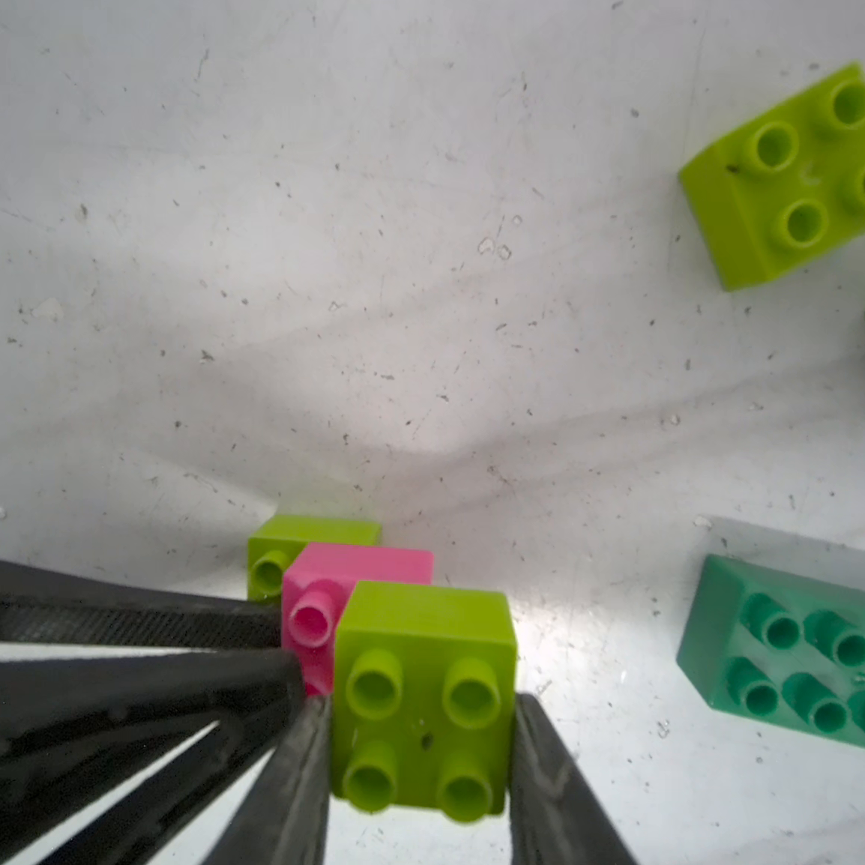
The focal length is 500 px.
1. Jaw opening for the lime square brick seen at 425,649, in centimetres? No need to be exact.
Just about 3 cm.
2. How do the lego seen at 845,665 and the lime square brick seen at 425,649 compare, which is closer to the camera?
Going with the lime square brick.
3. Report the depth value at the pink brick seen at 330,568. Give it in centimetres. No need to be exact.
I'd estimate 11 cm.
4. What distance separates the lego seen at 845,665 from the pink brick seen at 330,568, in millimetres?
It's about 119 mm.
